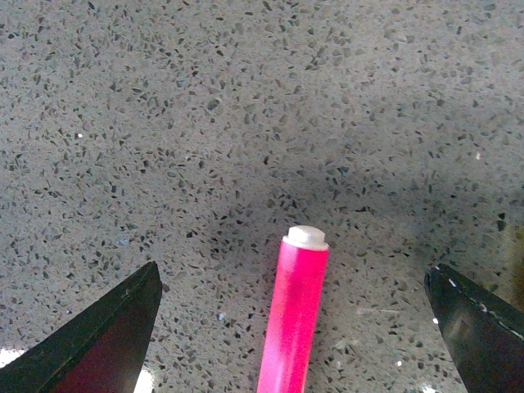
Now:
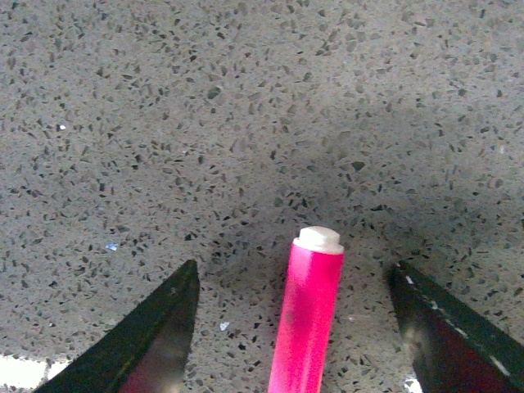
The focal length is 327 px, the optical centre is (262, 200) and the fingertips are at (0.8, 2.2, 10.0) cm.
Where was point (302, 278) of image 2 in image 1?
[289, 273]
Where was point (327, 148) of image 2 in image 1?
[315, 154]
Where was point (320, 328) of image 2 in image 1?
[305, 319]
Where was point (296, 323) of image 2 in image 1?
[283, 314]
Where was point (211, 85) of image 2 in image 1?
[211, 97]
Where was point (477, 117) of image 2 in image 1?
[455, 125]
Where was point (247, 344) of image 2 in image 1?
[242, 333]
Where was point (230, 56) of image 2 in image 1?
[228, 71]
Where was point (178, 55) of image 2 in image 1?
[182, 70]
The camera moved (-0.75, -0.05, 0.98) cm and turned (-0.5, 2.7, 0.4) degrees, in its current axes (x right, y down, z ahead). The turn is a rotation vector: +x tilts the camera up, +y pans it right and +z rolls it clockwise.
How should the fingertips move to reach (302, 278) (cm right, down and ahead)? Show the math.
Same point in image 1: (289, 273)
Lens distortion: small
Without the rotation = (289, 273) rotated by (0.5, -2.7, -0.4) degrees = (274, 270)
Parallax in x = 274 - 302 = -28 px
Pixels from centre = 274 - 262 = 12 px
Depth = (focal length × move right - pixels from centre × move ahead) / parallax = (327 × (-0.75) - 12 × 0.98) / (-28) = (-245.25 - 11.76) / (-28) = -257.01 / (-28) = 9.2 cm
Right of the camera = (x - centre x) × depth / focal length = (302 - 262) × 9.2 / 327 = 1.1 cm
Down from the camera = (y - centre y) × depth / focal length = (278 - 200) × 9.2 / 327 = 2.2 cm
Offset = (right, down, depth) - fingertips = (1.1, 2.2, 9.2) - (0.8, 2.2, 10.0) = (0.3, 0.0, -0.8) cm
Would closing now pinch that exact spot? yes
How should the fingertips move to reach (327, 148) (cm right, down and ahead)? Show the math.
Same point in image 1: (315, 154)
Lens distortion: small
Without the rotation = (315, 154) rotated by (0.5, -2.7, -0.4) degrees = (299, 151)
Parallax in x = 299 - 327 = -28 px
Pixels from centre = 299 - 262 = 37 px
Depth = (focal length × move right - pixels from centre × move ahead) / parallax = (327 × (-0.75) - 37 × 0.98) / (-28) = (-245.25 - 36.26) / (-28) = -281.51 / (-28) = 10.1 cm
Right of the camera = (x - centre x) × depth / focal length = (327 - 262) × 10.1 / 327 = 2.0 cm
Down from the camera = (y - centre y) × depth / focal length = (148 - 200) × 10.1 / 327 = -1.6 cm
Offset = (right, down, depth) - fingertips = (2.0, -1.6, 10.1) - (0.8, 2.2, 10.0) = (1.2, -3.8, 0.1) cm
Would closing now pinch that exact spot? no
